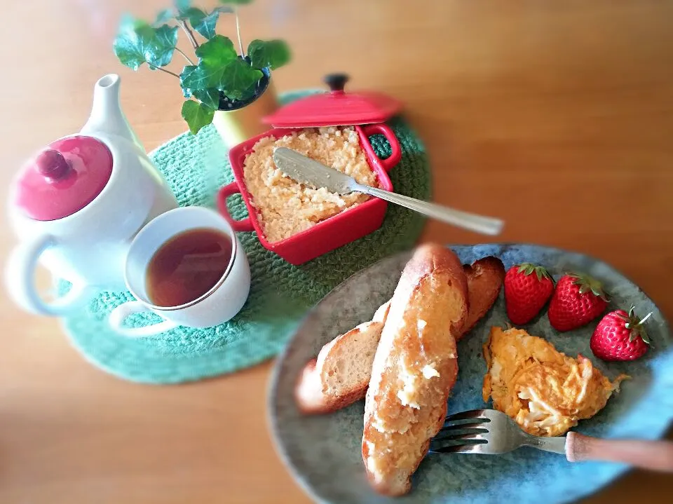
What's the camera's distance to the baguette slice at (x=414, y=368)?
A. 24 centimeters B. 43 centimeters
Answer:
B
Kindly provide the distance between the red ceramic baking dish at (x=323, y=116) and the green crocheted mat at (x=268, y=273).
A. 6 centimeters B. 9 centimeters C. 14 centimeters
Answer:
C
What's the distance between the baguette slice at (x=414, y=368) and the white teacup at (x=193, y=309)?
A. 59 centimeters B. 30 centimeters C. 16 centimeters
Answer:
C
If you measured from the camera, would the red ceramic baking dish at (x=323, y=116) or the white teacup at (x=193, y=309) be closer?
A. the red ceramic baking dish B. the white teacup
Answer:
B
